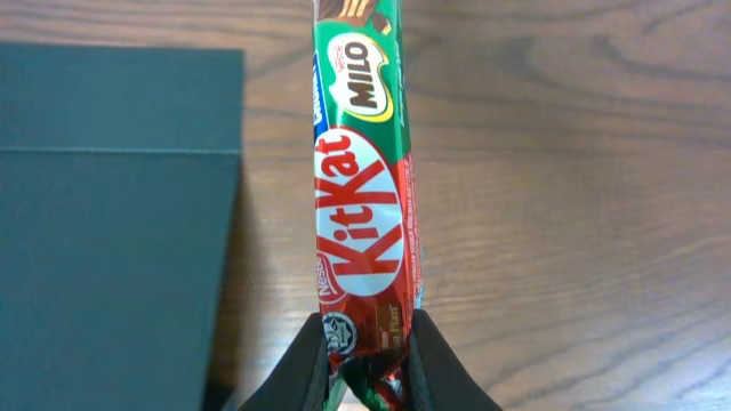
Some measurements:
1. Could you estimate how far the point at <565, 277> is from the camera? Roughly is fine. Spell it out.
Two hundred seventy-nine millimetres.
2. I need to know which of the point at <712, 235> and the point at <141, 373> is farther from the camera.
The point at <712, 235>.
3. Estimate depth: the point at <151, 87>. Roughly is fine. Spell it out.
Two hundred sixty-five millimetres.
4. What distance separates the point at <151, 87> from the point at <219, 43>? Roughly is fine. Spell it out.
Fifty-eight millimetres.
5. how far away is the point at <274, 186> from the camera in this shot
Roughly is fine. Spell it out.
Two hundred sixty-eight millimetres.
